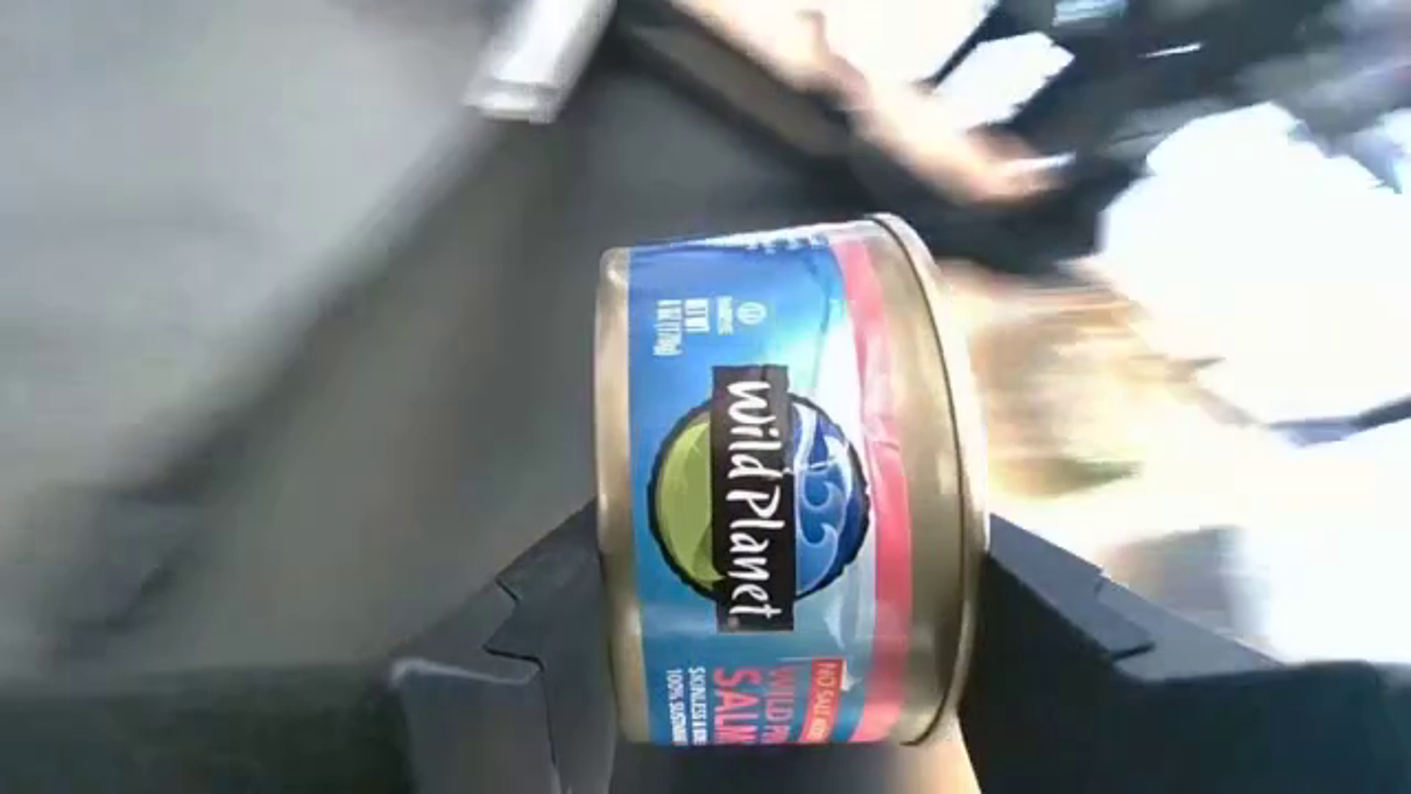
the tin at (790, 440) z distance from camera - 7.9 cm.
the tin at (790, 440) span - 6.6 cm.
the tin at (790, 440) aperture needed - 4.4 cm.
